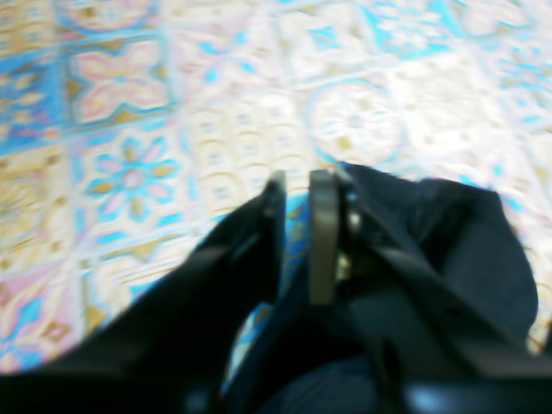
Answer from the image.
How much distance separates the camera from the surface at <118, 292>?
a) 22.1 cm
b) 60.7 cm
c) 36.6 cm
a) 22.1 cm
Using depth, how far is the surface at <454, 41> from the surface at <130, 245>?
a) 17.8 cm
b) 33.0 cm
b) 33.0 cm
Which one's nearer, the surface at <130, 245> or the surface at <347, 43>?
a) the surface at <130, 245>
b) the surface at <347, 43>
a) the surface at <130, 245>
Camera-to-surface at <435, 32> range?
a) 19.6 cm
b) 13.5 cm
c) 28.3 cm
c) 28.3 cm
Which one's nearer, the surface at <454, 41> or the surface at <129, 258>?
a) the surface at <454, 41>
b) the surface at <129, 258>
b) the surface at <129, 258>
